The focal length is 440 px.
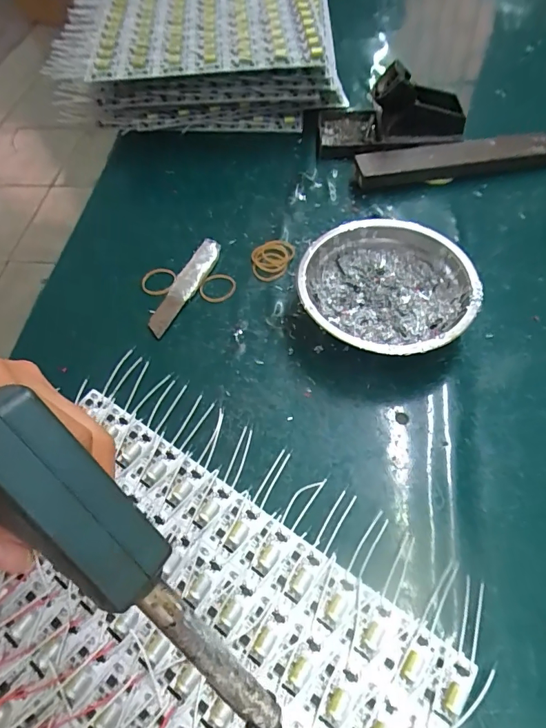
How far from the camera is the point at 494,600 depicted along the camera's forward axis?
241 millimetres

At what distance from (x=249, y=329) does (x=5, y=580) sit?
0.226 m

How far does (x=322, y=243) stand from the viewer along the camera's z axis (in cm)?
34.7

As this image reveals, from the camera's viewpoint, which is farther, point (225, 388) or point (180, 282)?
point (180, 282)

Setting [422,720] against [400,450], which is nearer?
[422,720]

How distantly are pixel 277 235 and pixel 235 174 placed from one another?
4.05 inches

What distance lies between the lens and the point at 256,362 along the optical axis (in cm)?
33.5

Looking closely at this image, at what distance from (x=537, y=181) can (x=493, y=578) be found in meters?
0.353

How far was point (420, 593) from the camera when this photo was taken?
0.802ft

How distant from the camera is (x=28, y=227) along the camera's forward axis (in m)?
1.591

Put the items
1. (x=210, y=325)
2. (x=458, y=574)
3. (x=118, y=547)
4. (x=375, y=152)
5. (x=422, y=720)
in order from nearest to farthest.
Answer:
(x=118, y=547), (x=422, y=720), (x=458, y=574), (x=210, y=325), (x=375, y=152)

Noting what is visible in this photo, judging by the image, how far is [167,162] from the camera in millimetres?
486

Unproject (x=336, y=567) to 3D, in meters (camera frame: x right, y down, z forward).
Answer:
(0.036, 0.117, 0.253)

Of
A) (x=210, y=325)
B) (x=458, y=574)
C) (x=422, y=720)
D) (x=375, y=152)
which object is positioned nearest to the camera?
(x=422, y=720)

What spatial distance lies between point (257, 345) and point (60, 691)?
238 millimetres

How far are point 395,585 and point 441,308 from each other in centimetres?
19.5

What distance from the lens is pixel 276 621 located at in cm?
24.0

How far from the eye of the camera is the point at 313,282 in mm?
339

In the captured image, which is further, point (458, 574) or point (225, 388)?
point (225, 388)

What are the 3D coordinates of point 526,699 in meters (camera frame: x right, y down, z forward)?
(0.125, 0.166, 0.217)

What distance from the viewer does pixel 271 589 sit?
248 millimetres

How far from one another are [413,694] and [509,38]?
0.607 m

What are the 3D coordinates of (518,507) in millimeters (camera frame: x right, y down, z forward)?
(146, 85, 262)
